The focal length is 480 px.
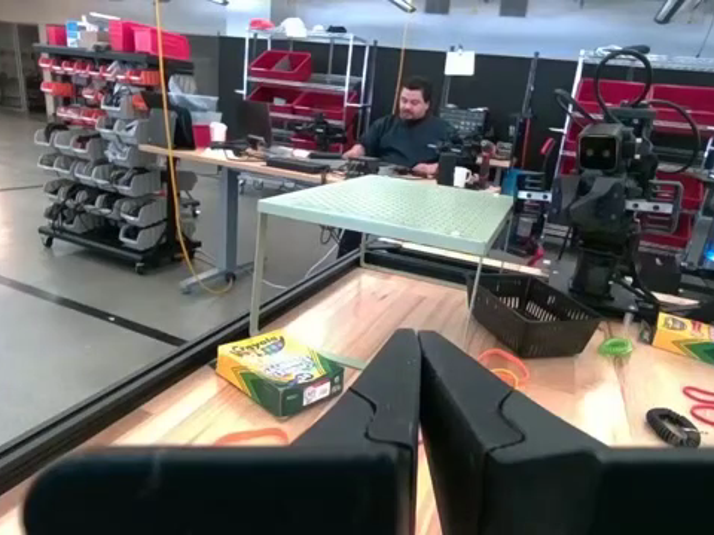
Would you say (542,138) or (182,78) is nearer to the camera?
(182,78)

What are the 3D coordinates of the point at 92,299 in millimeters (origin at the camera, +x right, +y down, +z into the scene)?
(-1353, 164, 2503)

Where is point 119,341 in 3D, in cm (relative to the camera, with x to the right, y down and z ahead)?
(-103.7, 32.2, 213.2)

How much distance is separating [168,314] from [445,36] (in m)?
3.498

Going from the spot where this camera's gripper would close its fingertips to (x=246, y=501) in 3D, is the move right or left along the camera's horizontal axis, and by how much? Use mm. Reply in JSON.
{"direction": "left", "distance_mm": 22}

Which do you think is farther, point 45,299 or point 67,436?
point 45,299

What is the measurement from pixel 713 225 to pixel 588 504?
412.4cm

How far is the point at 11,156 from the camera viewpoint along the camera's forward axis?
15.948ft

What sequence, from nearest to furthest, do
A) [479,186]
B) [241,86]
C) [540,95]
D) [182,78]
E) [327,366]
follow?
[327,366], [479,186], [182,78], [540,95], [241,86]

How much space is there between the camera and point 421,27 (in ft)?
14.492

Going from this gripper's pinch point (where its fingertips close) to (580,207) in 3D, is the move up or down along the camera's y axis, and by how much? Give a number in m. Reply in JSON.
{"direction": "up", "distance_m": 0.086}

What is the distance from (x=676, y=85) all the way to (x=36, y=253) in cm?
471.7

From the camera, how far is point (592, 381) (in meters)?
0.508

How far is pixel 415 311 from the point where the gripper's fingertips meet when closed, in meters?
0.546

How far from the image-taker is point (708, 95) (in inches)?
129.24

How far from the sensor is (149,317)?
2381 millimetres

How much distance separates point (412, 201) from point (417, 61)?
14.246 ft

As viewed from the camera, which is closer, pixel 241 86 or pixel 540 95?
pixel 540 95

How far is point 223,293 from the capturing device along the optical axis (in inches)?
108.18

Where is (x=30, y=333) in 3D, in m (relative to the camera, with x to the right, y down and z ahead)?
(-1.413, 0.287, 2.116)

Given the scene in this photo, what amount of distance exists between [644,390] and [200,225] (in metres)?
3.337

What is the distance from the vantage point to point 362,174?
7.366ft

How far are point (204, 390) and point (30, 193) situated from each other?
4.746 m

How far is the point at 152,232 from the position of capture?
2.906m

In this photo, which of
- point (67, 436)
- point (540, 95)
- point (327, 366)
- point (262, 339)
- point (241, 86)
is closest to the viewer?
point (67, 436)

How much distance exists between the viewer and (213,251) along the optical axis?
3246 millimetres

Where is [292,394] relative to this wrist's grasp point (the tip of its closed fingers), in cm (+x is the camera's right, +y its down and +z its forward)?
(-6.7, 8.4, 28.7)
